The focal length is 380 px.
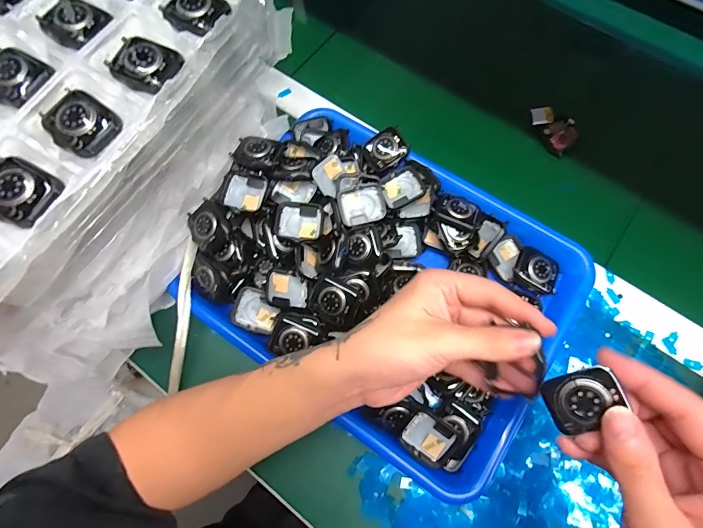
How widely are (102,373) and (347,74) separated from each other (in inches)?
15.80

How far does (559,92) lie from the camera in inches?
33.02

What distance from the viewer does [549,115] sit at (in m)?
0.403

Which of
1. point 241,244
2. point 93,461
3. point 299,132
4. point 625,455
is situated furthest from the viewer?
point 299,132

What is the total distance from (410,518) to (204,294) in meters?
0.263

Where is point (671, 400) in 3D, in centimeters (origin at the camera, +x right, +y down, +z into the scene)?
(15.8, 6.7, 17.7)

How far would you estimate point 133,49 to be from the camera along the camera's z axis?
0.276m

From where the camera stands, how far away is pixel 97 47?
10.85 inches

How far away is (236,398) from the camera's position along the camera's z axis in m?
0.268

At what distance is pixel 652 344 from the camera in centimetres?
33.1

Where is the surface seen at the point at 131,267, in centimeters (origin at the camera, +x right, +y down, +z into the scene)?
(-18.1, 0.3, 32.6)

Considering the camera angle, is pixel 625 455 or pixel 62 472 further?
pixel 62 472

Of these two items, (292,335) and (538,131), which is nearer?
(292,335)

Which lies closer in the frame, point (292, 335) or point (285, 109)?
point (292, 335)

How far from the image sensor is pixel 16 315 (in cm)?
25.8

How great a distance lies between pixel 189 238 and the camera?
1.195ft

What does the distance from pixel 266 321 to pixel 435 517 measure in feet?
0.718

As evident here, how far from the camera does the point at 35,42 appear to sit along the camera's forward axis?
10.85 inches

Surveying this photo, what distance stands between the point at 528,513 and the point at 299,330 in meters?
0.241

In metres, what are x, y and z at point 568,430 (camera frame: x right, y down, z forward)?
(0.121, 0.092, 0.203)

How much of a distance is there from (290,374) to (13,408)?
1.367m

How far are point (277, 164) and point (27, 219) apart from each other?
18.8 cm

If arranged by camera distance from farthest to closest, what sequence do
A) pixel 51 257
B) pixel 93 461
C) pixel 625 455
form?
pixel 93 461 → pixel 51 257 → pixel 625 455
